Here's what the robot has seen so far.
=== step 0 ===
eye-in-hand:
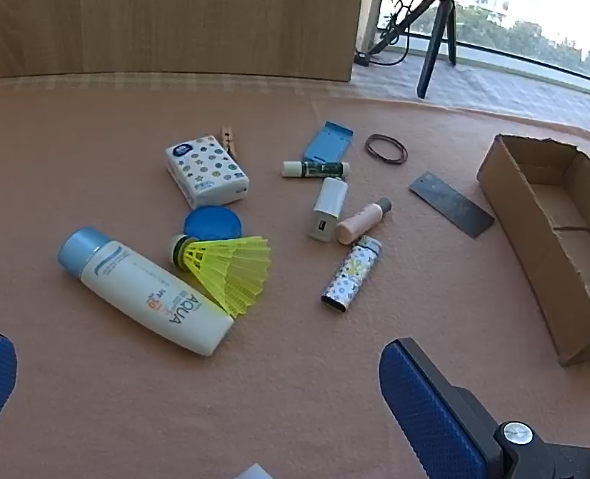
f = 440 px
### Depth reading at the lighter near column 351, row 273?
37 cm.

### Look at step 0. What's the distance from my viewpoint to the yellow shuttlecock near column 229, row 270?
32 cm.

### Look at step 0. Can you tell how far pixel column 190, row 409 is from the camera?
28 cm.

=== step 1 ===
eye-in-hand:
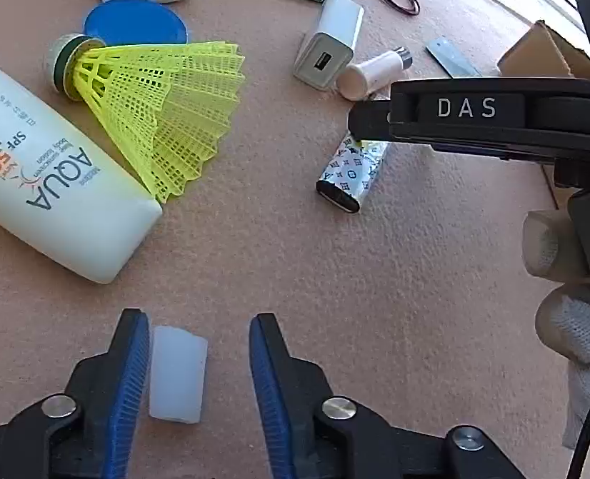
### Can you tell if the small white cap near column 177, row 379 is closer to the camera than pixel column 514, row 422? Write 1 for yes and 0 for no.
1

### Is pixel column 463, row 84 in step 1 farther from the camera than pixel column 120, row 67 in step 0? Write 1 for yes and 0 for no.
0

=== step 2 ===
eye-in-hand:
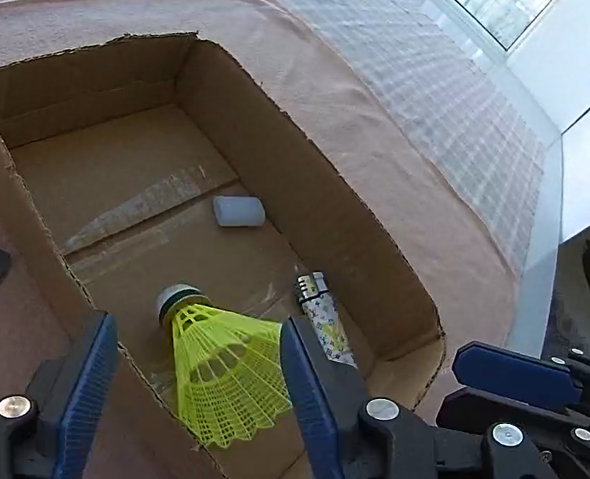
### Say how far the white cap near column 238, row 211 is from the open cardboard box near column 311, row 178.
5 cm.

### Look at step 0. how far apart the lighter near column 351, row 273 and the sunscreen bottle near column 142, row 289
17 cm.

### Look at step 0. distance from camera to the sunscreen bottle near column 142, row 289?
30 cm.

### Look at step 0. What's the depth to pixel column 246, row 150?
47 cm.

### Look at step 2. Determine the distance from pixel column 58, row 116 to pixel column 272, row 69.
25 cm.

